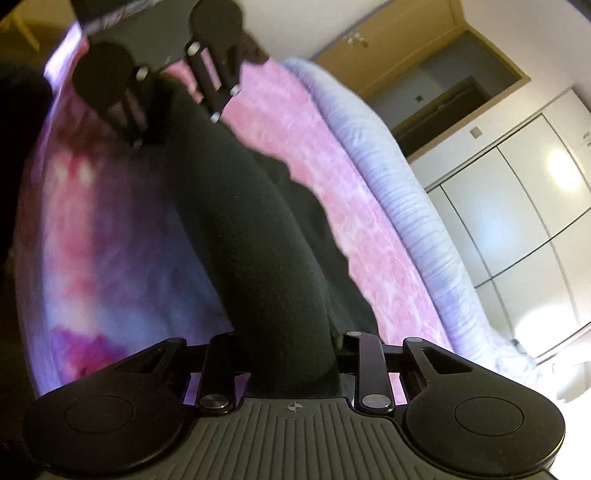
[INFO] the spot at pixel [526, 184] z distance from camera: 1620 mm
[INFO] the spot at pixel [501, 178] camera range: 1728 mm
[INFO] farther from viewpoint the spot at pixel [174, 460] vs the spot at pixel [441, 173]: The spot at pixel [441, 173]
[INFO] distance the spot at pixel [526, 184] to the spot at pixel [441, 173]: 787 mm
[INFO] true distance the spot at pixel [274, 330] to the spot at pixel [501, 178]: 2429 mm
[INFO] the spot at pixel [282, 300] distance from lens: 84 mm
